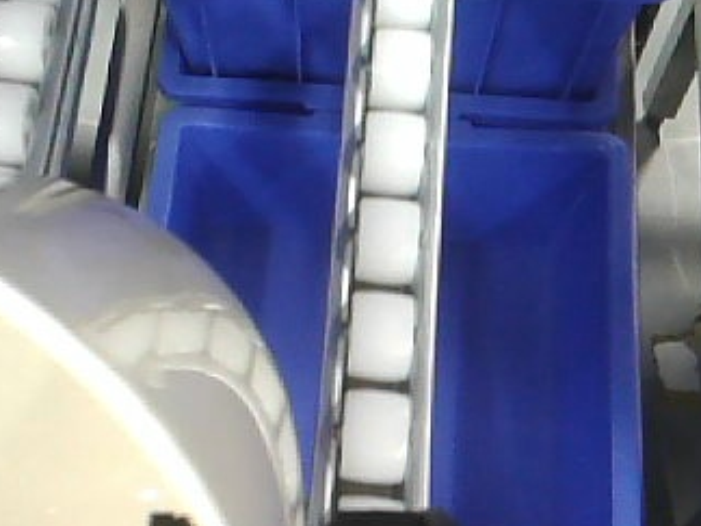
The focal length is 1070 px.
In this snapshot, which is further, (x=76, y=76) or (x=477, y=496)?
(x=477, y=496)

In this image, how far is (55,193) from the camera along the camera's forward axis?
119 mm

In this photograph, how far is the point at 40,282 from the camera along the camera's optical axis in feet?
0.293

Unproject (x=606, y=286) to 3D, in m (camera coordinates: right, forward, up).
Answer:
(0.176, 0.751, -0.016)

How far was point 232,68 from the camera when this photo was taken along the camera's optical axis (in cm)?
79.5

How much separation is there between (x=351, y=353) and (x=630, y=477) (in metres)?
0.400

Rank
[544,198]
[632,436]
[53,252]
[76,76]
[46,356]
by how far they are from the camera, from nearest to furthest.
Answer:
[53,252], [46,356], [76,76], [632,436], [544,198]

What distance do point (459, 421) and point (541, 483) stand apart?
0.080 metres

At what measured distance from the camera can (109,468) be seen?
0.159 m

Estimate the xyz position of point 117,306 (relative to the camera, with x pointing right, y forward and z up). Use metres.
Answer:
(-0.022, 0.099, -0.004)

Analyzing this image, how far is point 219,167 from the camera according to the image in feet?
2.748

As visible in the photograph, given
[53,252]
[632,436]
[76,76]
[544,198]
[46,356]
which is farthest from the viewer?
[544,198]

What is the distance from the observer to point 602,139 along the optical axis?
0.789 metres

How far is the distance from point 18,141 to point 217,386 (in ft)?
1.004

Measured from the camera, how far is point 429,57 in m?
0.406

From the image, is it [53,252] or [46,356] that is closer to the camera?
[53,252]

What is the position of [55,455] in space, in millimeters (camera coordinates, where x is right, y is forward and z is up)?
(-44, 159, -29)

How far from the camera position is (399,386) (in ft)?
1.196

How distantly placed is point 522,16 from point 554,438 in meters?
0.328

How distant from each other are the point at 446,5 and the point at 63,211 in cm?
32.5

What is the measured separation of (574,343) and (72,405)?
0.690 meters

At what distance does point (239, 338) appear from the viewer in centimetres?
12.3

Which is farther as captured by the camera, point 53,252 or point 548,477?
point 548,477
